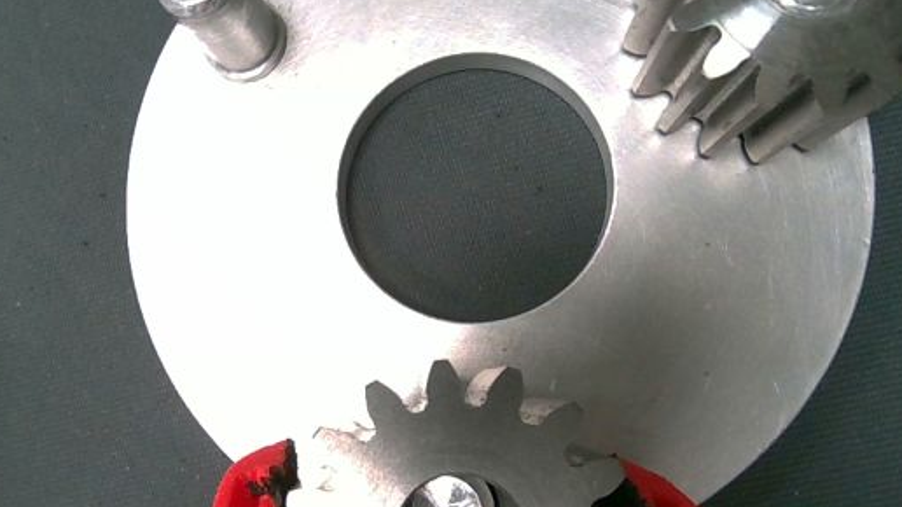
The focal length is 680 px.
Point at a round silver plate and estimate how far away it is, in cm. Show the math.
Location: (703, 320)
Endpoints: (134, 139), (871, 206)
Apparent span = √((871 - 134)² + (206 - 139)²) = 740 px
Actual span ≈ 13.0 cm
Distance from the camera = focal length · actual span / apparent span = 680 · 13.0 / 740 = 11.9 cm
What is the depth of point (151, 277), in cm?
12.7
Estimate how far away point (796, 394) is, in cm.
11.2
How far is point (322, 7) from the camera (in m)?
0.12
